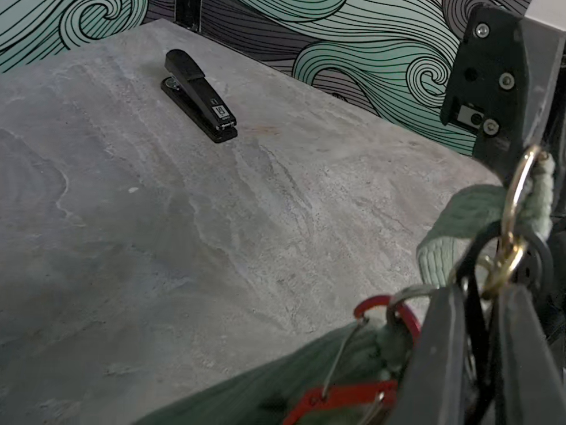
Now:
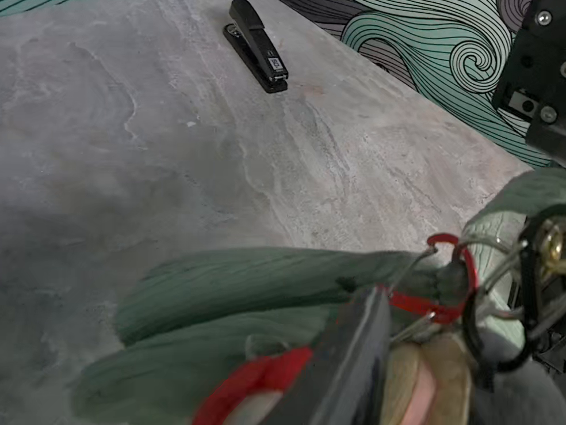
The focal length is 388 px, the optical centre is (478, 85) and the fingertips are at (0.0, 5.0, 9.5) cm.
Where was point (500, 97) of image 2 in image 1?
[447, 112]
